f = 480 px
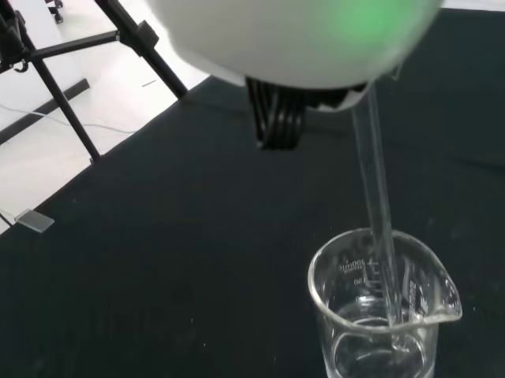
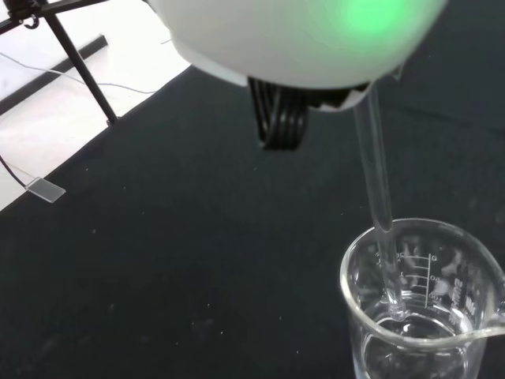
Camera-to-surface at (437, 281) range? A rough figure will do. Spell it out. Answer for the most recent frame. Twenty-five centimetres.
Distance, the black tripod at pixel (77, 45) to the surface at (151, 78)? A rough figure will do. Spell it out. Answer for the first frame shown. One hundred seventy-six centimetres.
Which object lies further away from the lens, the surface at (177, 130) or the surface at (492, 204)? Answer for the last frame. The surface at (177, 130).
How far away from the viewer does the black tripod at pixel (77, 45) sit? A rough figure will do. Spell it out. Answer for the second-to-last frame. Sixty-three centimetres.
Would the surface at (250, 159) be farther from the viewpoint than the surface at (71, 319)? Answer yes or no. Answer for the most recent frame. Yes.
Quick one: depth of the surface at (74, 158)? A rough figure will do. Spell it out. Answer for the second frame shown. Fifty centimetres.
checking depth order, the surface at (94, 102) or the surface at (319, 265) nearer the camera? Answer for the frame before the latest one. The surface at (319, 265).
